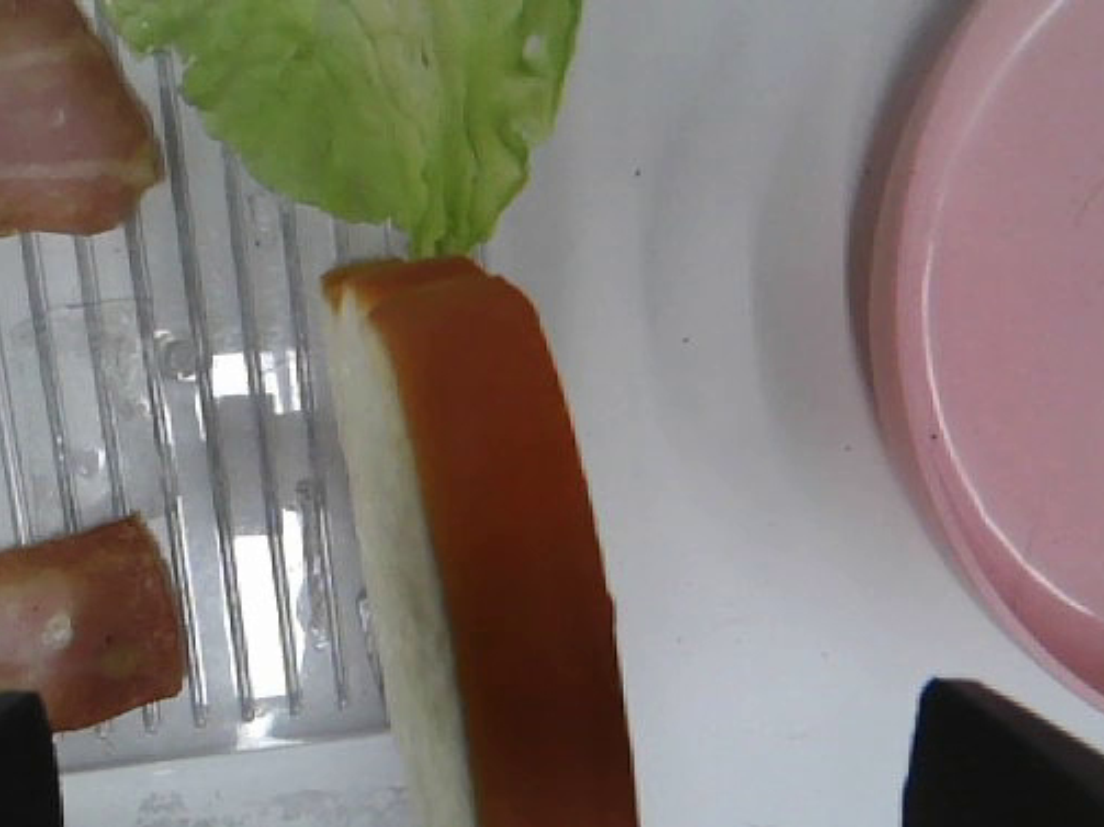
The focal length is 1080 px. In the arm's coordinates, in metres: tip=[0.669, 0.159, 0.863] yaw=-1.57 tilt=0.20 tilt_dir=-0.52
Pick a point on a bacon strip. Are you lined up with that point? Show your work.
Bacon strip: pixel (71, 619)
Going straight down, the gripper lands at: (482, 762)
Gap right in the image ~ -0.077 m
Gap up in the image ~ -0.024 m, ignoring height (the point only appears above the landing spot because of the viewpoint)
Image right, in the arm's axes = (cos(yaw), sin(yaw)) = (cos(-1.57), sin(-1.57)) = (0.001, -1.000)
Image up, in the arm's axes = (-sin(yaw), cos(yaw)) = (1.000, 0.001)
Move = gap right * image right + gap up * image up = -0.077 * (0.001, -1.000) + (-0.024) * (1.000, 0.001) = (-0.024, 0.077) m
Goal = tip + move = (0.669, 0.159) + (-0.024, 0.077) = (0.645, 0.236) m
Distance to move = sqrt((-0.024)**2 + 0.077**2) = 0.081 m
Lined up (within 0.02 m)? 0.081 >= 0.02, so no
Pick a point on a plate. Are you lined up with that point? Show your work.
Plate: pixel (1030, 262)
Going straight down, the gripper lands at: (482, 762)
Gap right in the image ~ 0.139 m
Gap up in the image ~ 0.059 m
Image right, in the arm's axes = (cos(yaw), sin(yaw)) = (cos(-1.57), sin(-1.57)) = (0.001, -1.000)
Image up, in the arm's axes = (-sin(yaw), cos(yaw)) = (1.000, 0.001)
Move = gap right * image right + gap up * image up = 0.139 * (0.001, -1.000) + 0.059 * (1.000, 0.001) = (0.059, -0.139) m
Goal = tip + move = (0.669, 0.159) + (0.059, -0.139) = (0.728, 0.020) m
Distance to move = sqrt(0.059**2 + (-0.139)**2) = 0.151 m
Lined up (within 0.02 m)? 0.151 >= 0.02, so no
